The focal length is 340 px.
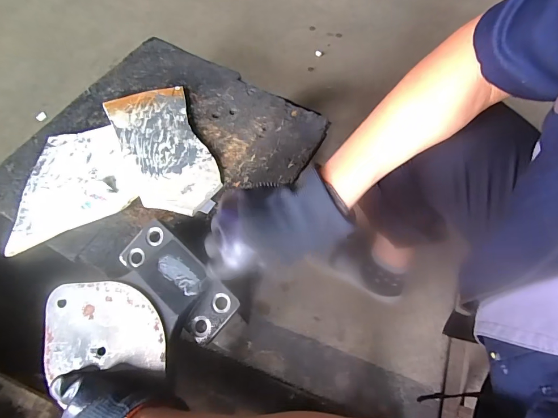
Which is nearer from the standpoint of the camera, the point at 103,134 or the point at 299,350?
the point at 103,134

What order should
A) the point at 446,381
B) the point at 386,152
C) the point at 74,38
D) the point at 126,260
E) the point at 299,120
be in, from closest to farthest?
the point at 386,152
the point at 126,260
the point at 299,120
the point at 446,381
the point at 74,38

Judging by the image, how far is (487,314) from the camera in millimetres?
217

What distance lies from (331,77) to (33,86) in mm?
854

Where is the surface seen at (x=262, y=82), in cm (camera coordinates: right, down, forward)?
(-4.6, -36.4, 98.3)

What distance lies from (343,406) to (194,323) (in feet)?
1.404

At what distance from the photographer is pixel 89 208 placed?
420 millimetres

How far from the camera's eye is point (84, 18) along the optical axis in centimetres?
113.1

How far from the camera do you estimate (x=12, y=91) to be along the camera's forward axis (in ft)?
3.187

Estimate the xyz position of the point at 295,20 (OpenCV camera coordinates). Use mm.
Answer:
(56, -632, 1142)

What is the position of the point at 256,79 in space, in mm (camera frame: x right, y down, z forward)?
(-66, -375, 985)

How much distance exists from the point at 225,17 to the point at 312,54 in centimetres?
32.7

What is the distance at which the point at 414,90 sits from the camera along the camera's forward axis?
12.47 inches

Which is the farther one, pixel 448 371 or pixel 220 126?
pixel 448 371

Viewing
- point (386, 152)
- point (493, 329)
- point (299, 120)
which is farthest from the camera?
point (299, 120)

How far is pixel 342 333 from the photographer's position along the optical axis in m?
0.693

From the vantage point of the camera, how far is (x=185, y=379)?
620 mm

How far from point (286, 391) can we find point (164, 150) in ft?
1.585

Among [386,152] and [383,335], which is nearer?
[386,152]

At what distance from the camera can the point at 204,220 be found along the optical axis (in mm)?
437

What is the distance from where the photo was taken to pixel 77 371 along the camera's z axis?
0.342 meters

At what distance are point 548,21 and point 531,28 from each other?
0.012 metres

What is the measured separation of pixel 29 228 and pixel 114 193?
10.2cm
